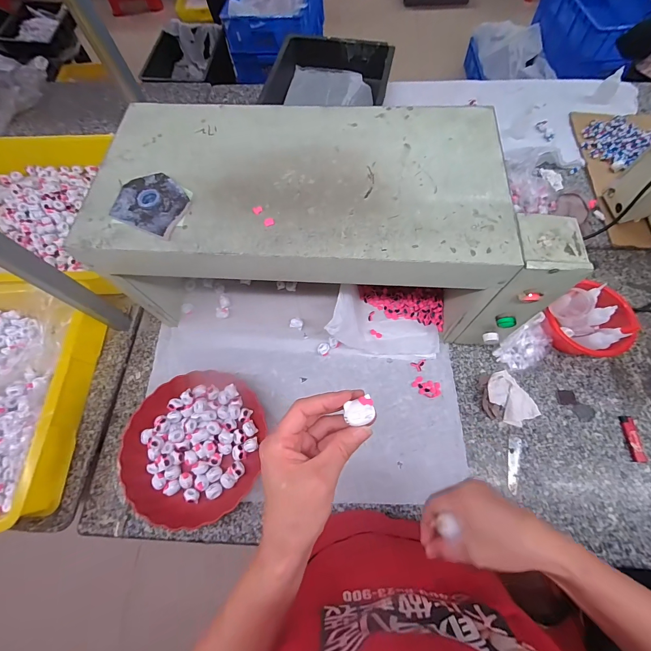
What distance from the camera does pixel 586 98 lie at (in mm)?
920

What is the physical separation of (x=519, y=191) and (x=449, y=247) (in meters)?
0.49

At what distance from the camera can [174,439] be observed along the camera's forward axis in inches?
22.67

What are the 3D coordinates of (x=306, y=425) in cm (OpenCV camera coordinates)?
(-1.6, 8.7, 28.2)

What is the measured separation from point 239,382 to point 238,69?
1.84 m

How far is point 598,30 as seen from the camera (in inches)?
63.70

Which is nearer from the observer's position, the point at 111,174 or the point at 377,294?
the point at 111,174

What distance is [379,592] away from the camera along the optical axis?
0.31m

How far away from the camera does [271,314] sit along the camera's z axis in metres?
0.67

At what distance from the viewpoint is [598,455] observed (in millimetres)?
555

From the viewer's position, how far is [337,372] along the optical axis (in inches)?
24.90

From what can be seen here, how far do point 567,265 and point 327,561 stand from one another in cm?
44.0

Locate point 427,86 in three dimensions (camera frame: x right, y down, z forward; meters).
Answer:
(0.311, -0.727, 0.942)

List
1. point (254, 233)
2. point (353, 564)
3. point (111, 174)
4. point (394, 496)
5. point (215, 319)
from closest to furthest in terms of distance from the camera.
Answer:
point (353, 564) → point (254, 233) → point (111, 174) → point (394, 496) → point (215, 319)

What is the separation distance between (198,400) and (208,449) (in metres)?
0.09

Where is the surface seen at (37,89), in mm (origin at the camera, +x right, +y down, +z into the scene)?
(-896, -736, 995)

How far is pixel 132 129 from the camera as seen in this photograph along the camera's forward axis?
508mm

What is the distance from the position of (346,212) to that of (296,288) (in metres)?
0.29

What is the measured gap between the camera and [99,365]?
0.66 m

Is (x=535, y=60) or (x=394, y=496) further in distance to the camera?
(x=535, y=60)

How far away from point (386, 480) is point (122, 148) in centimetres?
68.6

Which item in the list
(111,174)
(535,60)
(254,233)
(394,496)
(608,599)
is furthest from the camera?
(535,60)

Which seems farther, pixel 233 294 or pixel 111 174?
pixel 233 294
